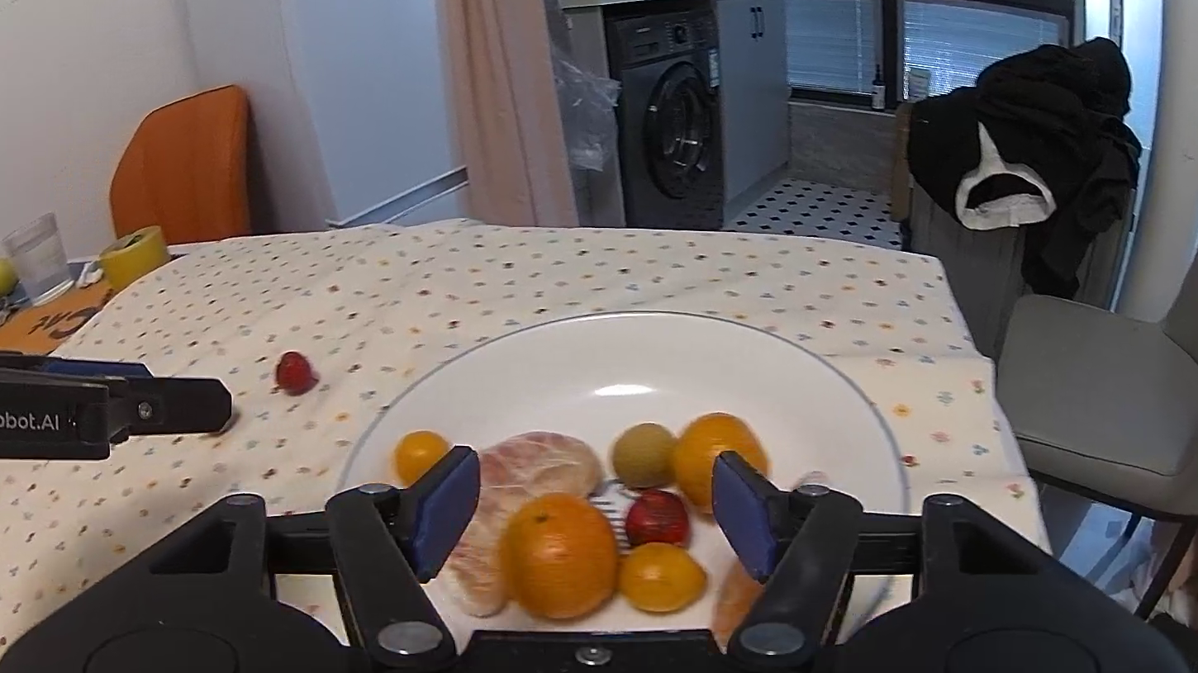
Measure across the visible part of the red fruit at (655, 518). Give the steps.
True size ≈ 2.3 cm
Opposite edges: (625, 518), (689, 519)
Size in the image = √((689 − 625)² + (519 − 518)²) = 64 px
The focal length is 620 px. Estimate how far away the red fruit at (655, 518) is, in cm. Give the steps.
Distance = focal length × true size / size in the image = 620 × 2.3 / 64 = 22.3 cm
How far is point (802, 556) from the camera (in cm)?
7.3
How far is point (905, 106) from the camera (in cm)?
198.5
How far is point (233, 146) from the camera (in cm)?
97.8
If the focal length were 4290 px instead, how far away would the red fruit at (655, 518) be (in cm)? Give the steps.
Distance = focal length × true size / size in the image = 4290 × 2.3 / 64 = 154.2 cm
